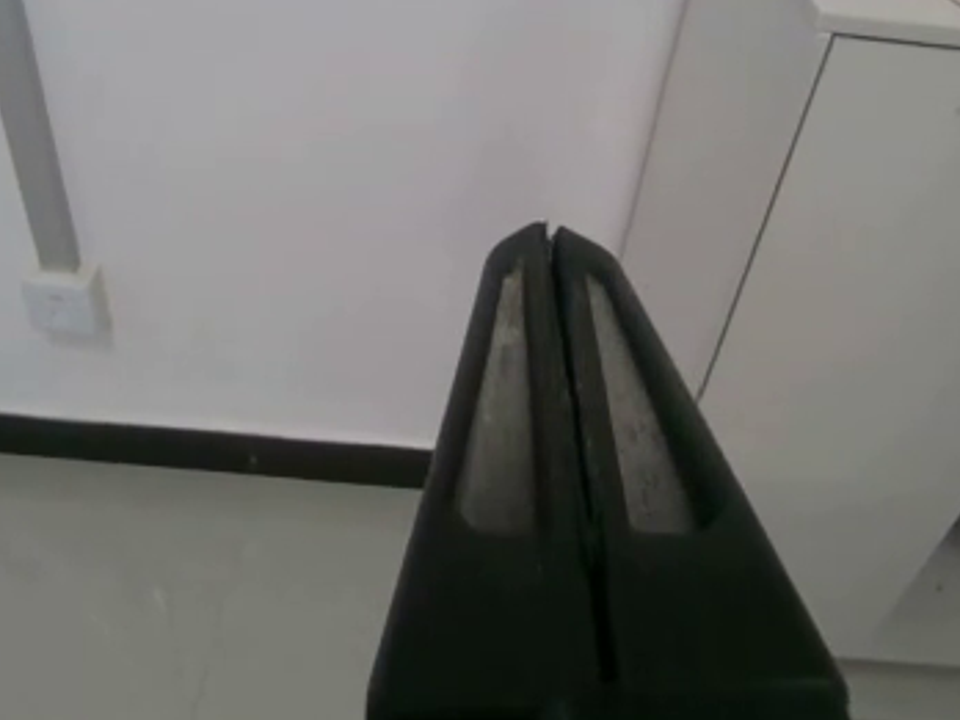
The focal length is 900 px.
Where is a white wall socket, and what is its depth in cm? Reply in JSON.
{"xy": [67, 296], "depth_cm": 78.5}
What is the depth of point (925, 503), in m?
0.62
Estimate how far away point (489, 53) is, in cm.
67.2
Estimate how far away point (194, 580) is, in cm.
87.0
